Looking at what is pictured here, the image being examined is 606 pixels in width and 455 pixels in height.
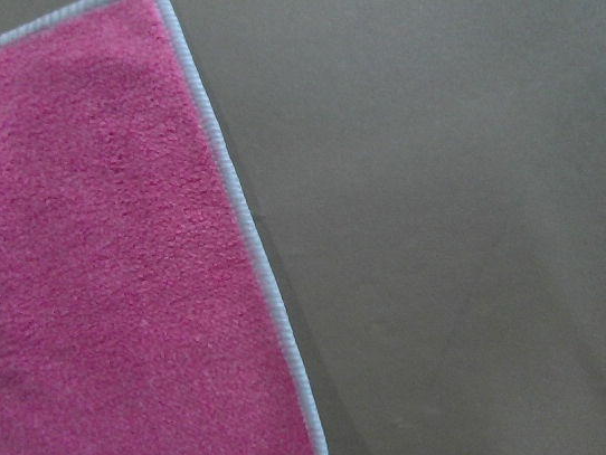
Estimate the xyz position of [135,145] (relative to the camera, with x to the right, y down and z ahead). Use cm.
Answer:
(-6.8, -3.3, 21.0)

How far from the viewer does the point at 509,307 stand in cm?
19.0

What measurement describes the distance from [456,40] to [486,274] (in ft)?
0.294

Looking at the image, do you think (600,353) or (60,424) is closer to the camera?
(600,353)

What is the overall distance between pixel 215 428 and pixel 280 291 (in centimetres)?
5.9

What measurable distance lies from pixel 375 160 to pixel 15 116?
0.151 m

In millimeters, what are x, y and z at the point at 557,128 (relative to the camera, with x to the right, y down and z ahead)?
(94, -37, 192)

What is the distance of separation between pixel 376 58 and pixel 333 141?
0.036 m

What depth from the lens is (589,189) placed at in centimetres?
18.9

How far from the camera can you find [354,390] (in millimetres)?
194

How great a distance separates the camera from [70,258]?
20.9cm

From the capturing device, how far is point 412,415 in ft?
0.628

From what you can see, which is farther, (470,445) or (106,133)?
(106,133)

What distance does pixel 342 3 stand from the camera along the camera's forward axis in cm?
20.5

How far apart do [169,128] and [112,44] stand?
44 mm

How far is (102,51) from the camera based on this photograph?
0.214 metres

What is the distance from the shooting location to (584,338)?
186 millimetres

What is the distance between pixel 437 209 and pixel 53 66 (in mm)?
168

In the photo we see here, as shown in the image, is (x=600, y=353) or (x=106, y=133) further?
(x=106, y=133)

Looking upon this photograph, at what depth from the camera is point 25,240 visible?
0.212m

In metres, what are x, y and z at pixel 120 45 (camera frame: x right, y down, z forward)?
(-0.075, -0.075, 0.213)
